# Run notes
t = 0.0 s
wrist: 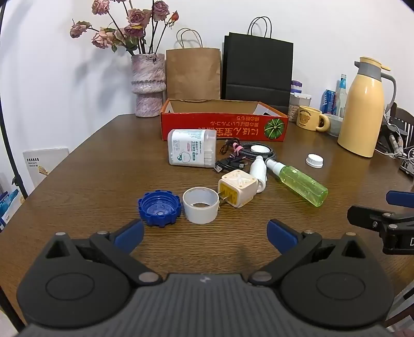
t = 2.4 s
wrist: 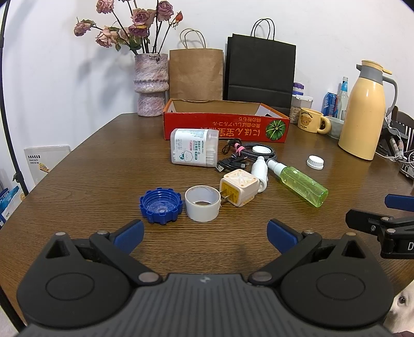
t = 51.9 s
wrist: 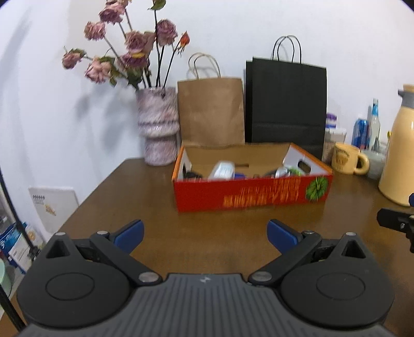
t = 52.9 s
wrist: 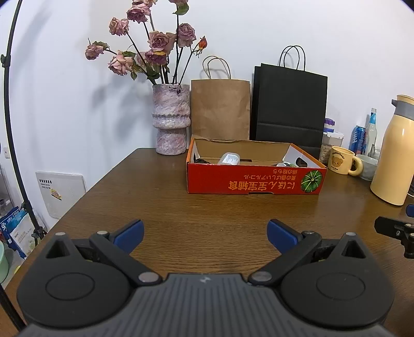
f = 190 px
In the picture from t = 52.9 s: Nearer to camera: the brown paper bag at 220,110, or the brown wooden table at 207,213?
the brown wooden table
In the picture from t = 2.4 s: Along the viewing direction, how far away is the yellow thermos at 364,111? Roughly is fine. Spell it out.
sixteen inches
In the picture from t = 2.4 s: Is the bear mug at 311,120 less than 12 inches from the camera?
no
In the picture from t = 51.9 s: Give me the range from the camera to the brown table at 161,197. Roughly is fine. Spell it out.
seventeen inches
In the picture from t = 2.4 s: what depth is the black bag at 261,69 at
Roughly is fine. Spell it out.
twenty-four inches
